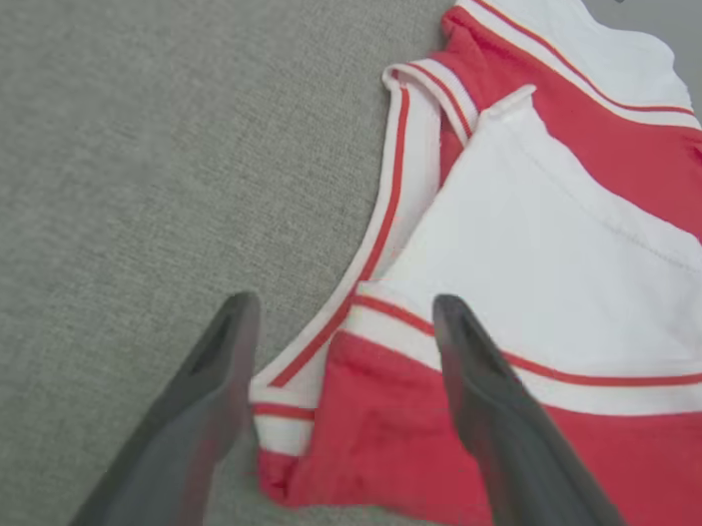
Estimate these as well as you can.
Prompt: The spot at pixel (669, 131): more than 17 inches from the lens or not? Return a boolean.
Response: false

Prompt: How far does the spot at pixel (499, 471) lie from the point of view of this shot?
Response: About 7.2 centimetres.

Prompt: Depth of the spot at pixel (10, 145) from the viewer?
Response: The camera is 14.1 centimetres from the spot at pixel (10, 145).

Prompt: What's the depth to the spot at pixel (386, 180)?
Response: Estimated at 18.1 centimetres.

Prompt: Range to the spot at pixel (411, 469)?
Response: That's 14.1 centimetres.

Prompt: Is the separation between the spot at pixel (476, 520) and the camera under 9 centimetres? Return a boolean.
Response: false

